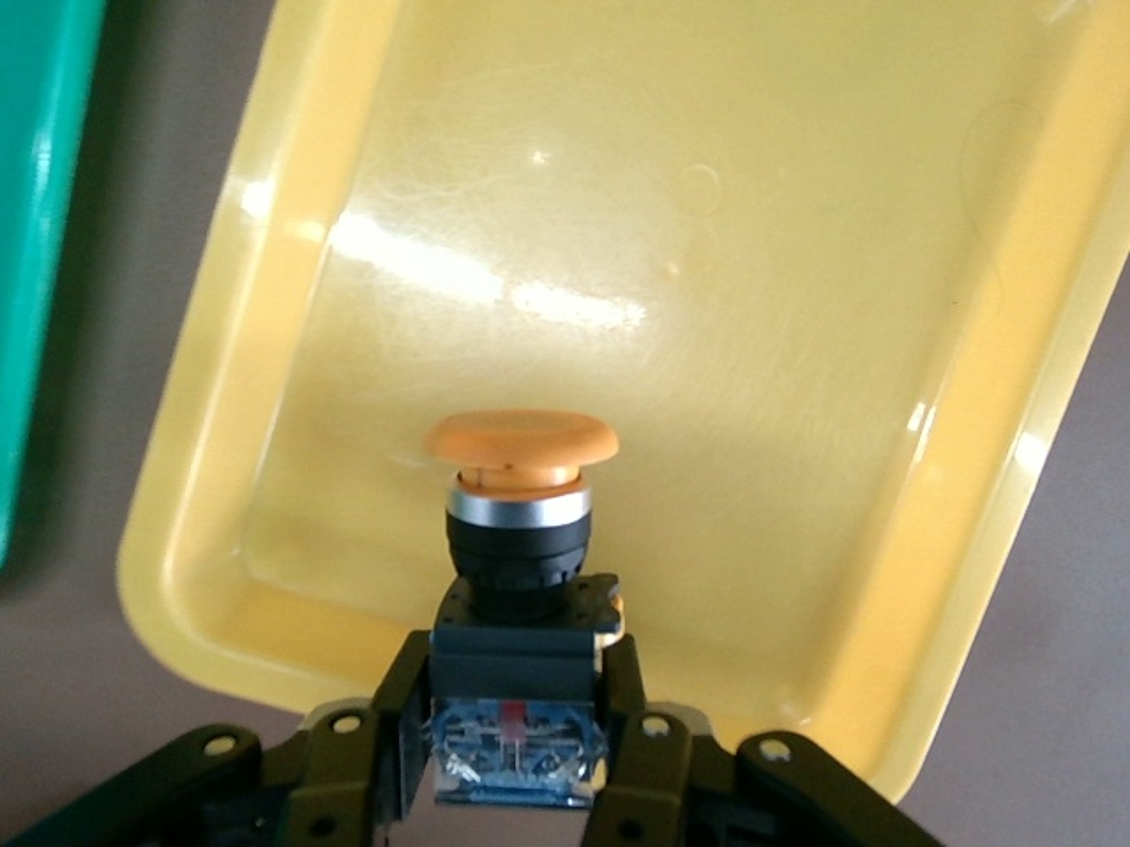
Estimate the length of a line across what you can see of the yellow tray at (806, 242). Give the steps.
Physical span: about 27.0 cm
Opposite edges: (198, 281), (1061, 407)
Span in the image = sqrt((1061 - 198)^2 + (407 - 281)^2) = 872 px
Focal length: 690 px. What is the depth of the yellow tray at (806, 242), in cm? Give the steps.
Depth = focal length * physical span / span in the image = 690 * 27.0 / 872 = 21.4 cm
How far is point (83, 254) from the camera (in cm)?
21.2
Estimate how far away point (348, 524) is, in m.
0.228
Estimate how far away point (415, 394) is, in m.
0.225
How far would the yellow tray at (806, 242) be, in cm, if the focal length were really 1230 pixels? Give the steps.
Depth = focal length * physical span / span in the image = 1230 * 27.0 / 872 = 38.1 cm
